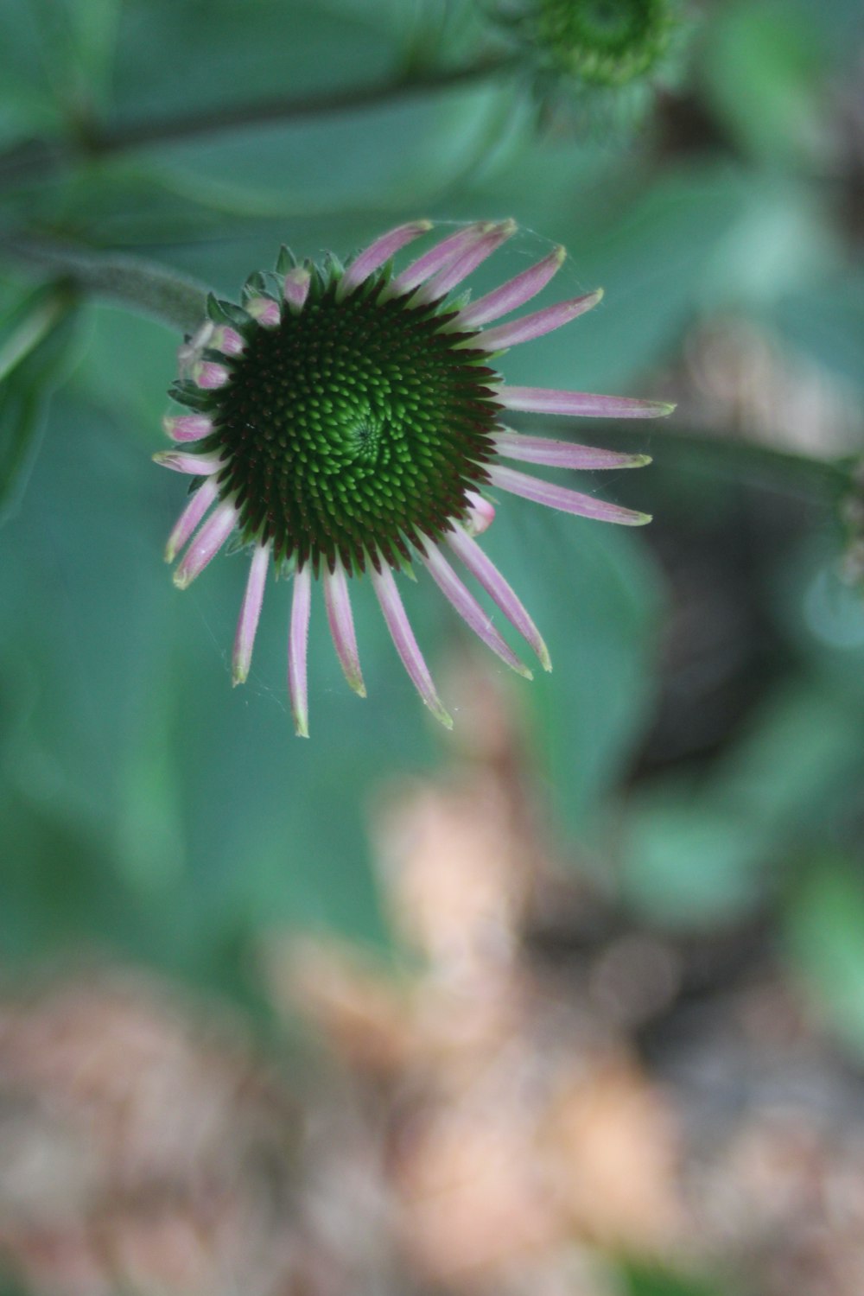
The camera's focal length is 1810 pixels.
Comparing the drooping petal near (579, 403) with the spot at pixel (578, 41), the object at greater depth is the spot at pixel (578, 41).
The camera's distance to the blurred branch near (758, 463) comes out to 7 in.
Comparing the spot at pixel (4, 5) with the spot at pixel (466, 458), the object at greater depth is the spot at pixel (4, 5).
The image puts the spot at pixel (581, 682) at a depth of 10 in.
